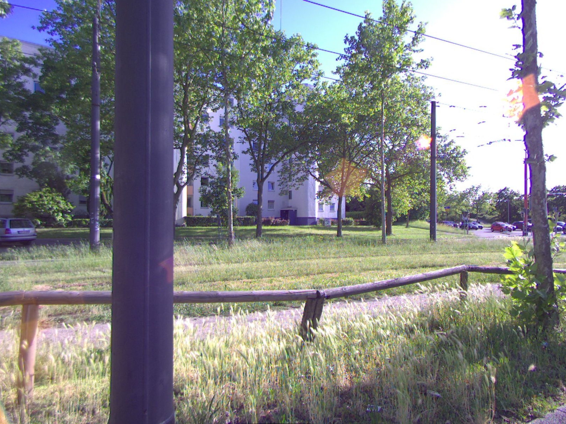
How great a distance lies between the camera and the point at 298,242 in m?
16.5

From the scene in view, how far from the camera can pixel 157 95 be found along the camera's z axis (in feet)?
6.18

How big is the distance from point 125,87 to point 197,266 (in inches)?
287

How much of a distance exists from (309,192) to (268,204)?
254 inches

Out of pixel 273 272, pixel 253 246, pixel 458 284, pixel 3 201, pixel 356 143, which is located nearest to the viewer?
pixel 458 284

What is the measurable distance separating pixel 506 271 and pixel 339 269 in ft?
14.6

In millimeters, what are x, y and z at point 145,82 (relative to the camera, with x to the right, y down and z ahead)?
(-725, -657, 1836)

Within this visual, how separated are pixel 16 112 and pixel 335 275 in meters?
28.4

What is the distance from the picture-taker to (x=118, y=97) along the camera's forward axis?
1.81m

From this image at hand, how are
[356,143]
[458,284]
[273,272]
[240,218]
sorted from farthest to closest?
1. [240,218]
2. [356,143]
3. [273,272]
4. [458,284]

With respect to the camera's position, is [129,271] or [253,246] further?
[253,246]

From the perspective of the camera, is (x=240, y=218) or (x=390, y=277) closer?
(x=390, y=277)

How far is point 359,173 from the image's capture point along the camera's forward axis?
3496cm

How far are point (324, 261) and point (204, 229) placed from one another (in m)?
22.7

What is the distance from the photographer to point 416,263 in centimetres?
1060

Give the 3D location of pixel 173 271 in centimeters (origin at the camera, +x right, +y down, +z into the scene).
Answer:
(-255, 135, 810)

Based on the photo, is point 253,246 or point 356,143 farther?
point 356,143

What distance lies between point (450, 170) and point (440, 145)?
266 centimetres

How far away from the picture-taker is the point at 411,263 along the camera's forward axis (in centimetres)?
1055

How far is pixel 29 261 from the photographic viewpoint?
9.21 m

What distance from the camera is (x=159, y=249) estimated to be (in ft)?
36.3

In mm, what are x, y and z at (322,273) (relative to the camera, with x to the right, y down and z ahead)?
(953, 1419, 8336)

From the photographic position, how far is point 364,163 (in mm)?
33124
